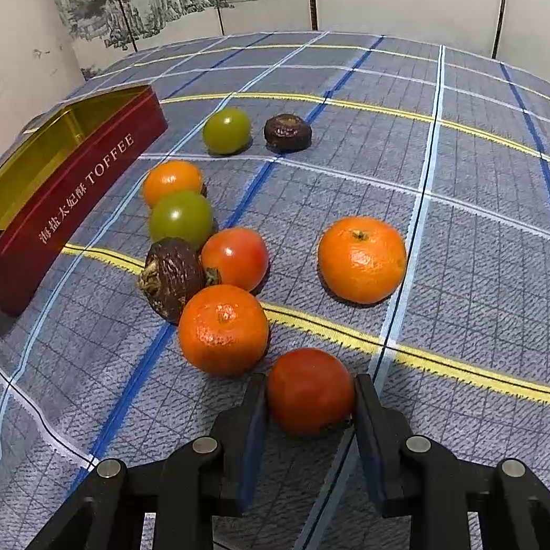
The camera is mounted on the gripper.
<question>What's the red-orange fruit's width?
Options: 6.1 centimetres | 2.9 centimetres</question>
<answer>2.9 centimetres</answer>
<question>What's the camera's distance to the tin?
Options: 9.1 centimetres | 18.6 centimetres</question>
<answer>18.6 centimetres</answer>
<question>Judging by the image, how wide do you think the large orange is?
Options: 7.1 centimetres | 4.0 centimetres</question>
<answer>4.0 centimetres</answer>
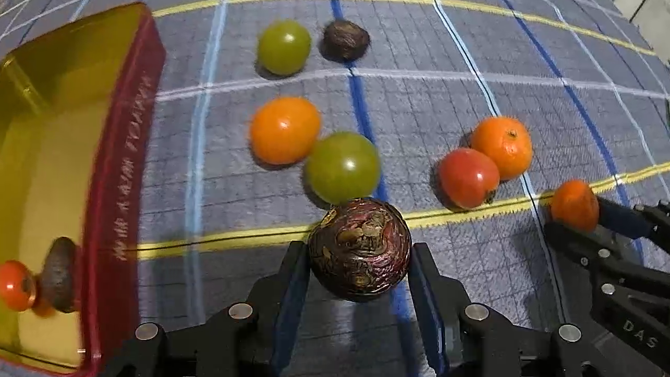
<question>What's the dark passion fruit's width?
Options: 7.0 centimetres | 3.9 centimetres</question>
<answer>3.9 centimetres</answer>
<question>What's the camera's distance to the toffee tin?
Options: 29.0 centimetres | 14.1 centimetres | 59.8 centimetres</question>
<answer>14.1 centimetres</answer>
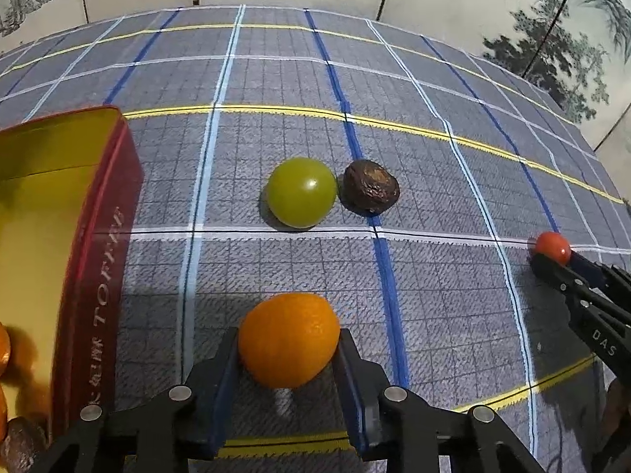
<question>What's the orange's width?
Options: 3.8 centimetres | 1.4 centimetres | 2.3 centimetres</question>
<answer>3.8 centimetres</answer>
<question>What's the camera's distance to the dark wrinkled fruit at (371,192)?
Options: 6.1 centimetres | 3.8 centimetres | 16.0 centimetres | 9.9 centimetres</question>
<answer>16.0 centimetres</answer>
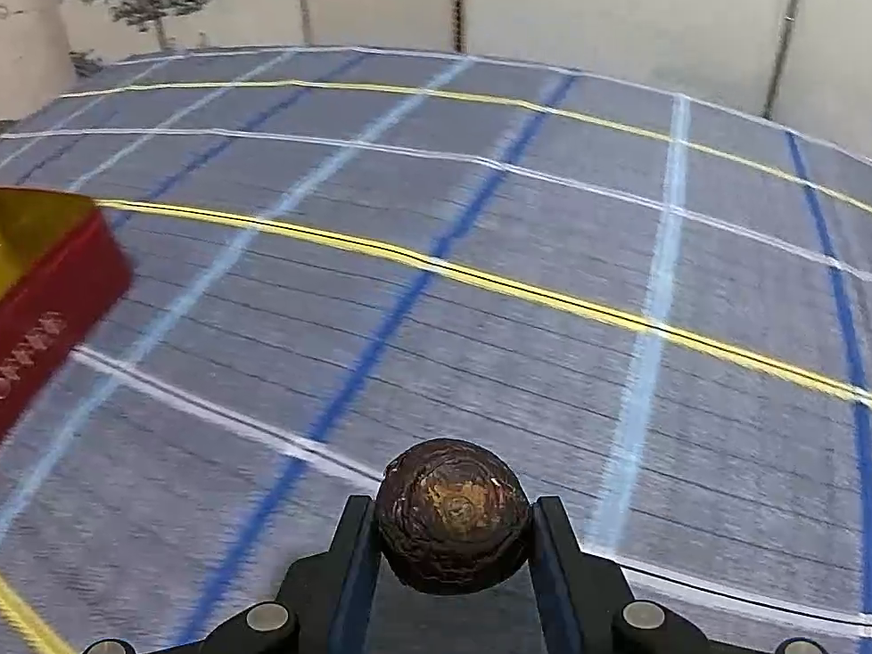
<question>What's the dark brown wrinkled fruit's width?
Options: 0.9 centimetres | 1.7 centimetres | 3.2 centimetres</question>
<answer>3.2 centimetres</answer>
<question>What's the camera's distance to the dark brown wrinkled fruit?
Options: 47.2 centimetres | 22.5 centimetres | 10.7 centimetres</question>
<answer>10.7 centimetres</answer>
